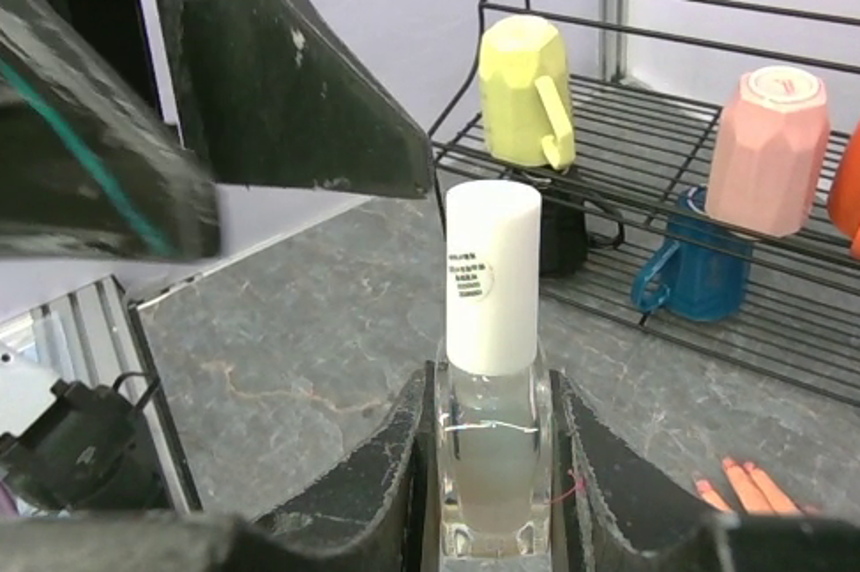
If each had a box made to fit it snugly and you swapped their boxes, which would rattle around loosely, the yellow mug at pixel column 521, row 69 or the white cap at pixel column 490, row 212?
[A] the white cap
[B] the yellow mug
A
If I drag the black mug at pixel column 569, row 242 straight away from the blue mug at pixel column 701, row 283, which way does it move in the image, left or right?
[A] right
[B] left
B
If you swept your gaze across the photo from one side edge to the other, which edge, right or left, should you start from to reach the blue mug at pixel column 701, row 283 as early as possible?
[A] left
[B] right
B
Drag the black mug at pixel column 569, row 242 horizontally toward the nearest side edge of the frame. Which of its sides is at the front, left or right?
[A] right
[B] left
A
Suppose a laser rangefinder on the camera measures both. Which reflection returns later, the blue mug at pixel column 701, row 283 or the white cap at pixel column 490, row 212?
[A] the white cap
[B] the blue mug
B
